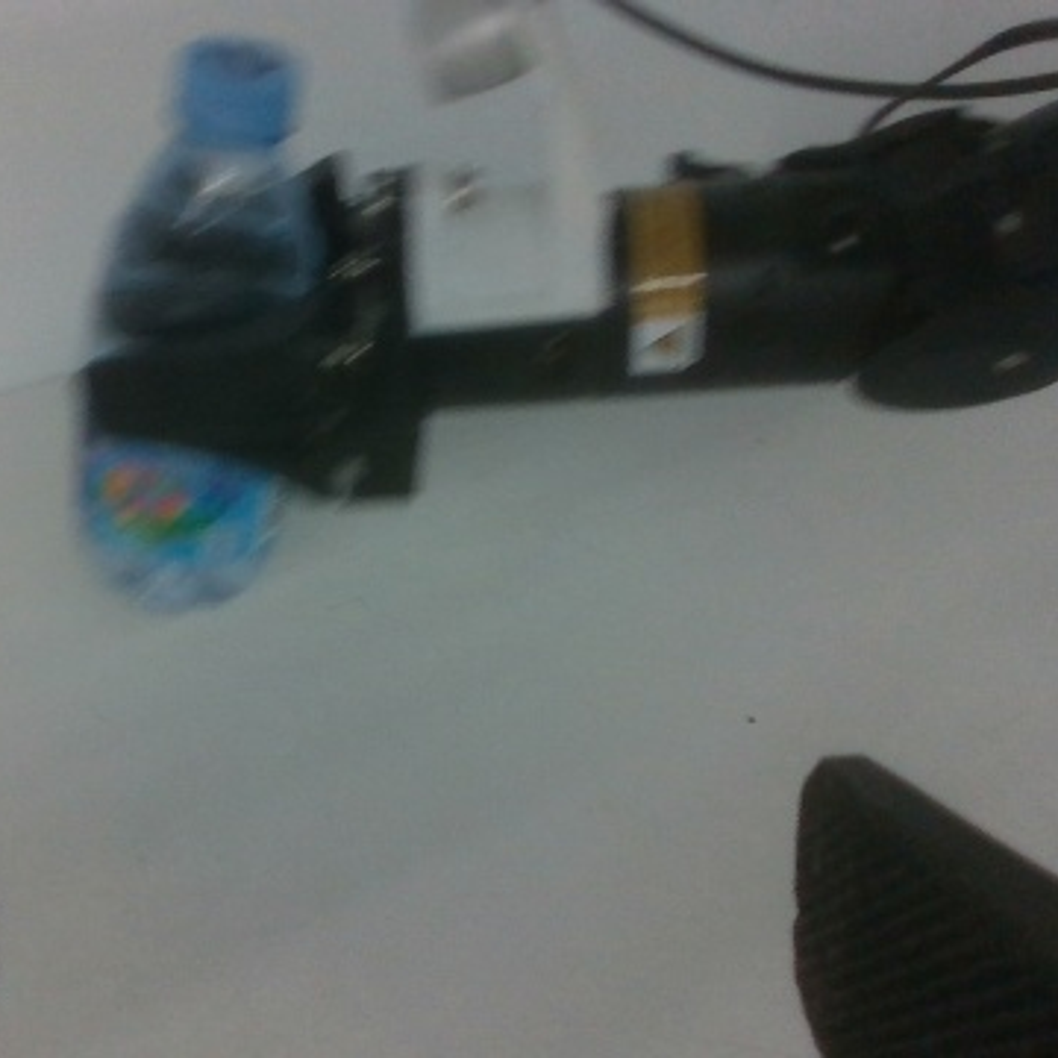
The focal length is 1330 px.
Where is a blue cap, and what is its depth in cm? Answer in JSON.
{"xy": [233, 69], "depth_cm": 33.0}
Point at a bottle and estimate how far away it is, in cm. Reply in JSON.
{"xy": [216, 263], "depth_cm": 33.8}
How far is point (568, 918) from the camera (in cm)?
42.4
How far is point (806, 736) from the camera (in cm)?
49.3
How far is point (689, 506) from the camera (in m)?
0.611
